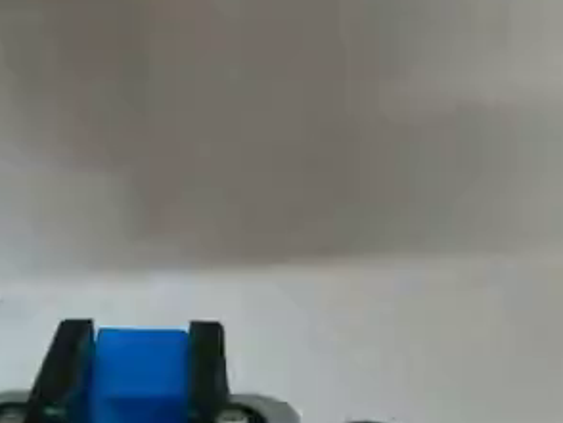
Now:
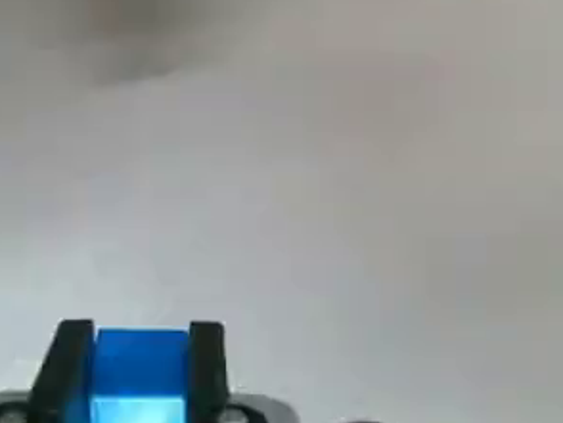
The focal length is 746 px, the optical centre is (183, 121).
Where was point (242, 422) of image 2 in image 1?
on the gripper
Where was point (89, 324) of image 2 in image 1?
on the gripper
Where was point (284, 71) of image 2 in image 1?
hidden
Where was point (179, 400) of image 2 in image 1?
moved
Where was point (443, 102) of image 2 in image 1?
out of view
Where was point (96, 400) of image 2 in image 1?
moved
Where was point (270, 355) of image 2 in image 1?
out of view
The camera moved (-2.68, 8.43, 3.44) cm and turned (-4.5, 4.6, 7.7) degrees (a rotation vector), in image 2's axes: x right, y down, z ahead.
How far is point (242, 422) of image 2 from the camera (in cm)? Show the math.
Match in image 1: it moves with the camera, so can't triangulate
Estimated depth ≈ 10.7 cm
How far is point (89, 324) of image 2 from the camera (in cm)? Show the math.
Match in image 1: it moves with the camera, so can't triangulate
Estimated depth ≈ 14.6 cm
